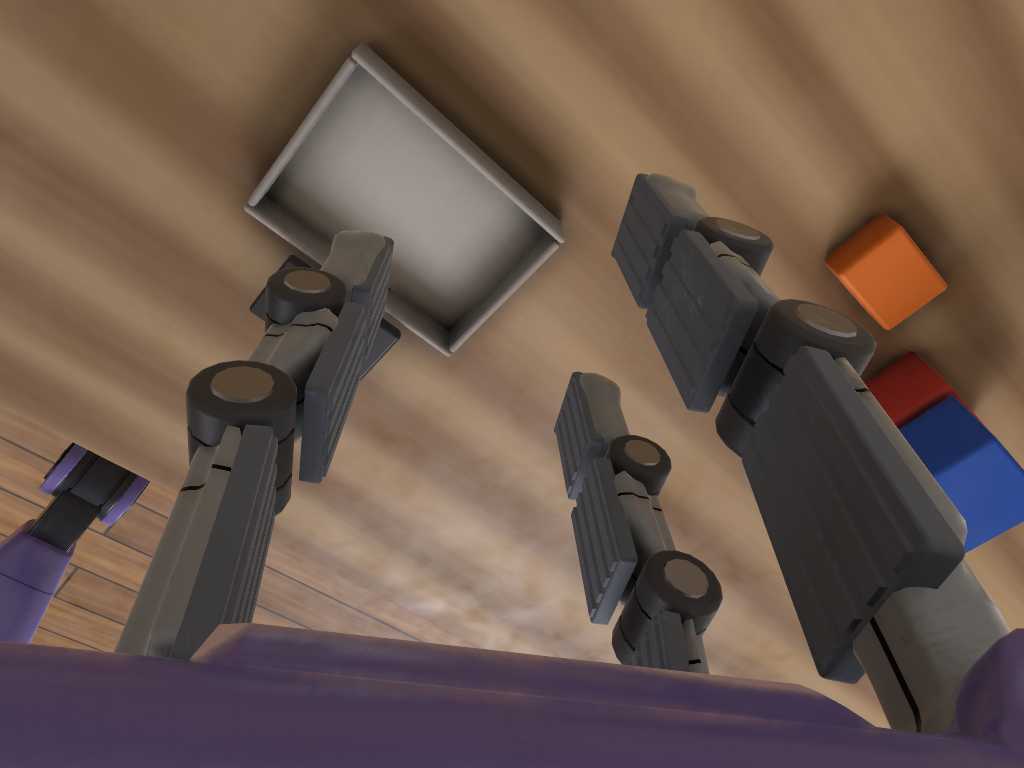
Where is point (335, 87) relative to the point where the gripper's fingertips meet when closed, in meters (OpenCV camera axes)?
(-0.053, -0.086, 0.066)

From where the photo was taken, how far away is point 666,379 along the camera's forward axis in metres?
0.304

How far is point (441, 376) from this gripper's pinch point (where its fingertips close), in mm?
155

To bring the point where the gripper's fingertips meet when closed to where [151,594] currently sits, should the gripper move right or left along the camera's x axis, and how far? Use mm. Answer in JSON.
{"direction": "left", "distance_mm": 34}

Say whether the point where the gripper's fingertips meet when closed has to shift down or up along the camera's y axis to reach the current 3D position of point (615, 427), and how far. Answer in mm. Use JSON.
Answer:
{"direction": "down", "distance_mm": 22}

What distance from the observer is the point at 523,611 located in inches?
15.65

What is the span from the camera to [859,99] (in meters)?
0.238

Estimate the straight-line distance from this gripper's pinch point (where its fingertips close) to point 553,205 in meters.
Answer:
0.126

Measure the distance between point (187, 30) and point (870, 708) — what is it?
0.574 m

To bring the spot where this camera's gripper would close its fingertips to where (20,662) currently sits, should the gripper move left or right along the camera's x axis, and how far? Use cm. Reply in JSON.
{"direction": "left", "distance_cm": 1.8}

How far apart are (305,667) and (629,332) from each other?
263mm

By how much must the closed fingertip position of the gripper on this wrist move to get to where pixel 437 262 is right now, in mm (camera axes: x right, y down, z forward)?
(-26, -38, 117)

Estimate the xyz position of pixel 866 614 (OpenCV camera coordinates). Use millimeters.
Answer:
(33, 21, 61)

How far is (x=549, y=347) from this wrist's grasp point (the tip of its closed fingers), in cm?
14.7

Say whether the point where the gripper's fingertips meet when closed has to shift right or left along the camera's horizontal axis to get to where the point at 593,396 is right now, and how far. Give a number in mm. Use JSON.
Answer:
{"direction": "right", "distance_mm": 25}

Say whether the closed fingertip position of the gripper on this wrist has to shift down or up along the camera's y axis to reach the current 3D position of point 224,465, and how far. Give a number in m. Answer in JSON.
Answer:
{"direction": "down", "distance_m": 0.021}

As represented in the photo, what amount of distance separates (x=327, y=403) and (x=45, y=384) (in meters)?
0.265

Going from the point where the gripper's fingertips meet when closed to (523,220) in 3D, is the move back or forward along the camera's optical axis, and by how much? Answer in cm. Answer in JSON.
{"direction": "forward", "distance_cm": 10.9}

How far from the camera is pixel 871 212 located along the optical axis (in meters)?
0.262

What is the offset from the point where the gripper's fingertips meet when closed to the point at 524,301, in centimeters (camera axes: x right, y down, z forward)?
(1.0, -2.4, 13.2)
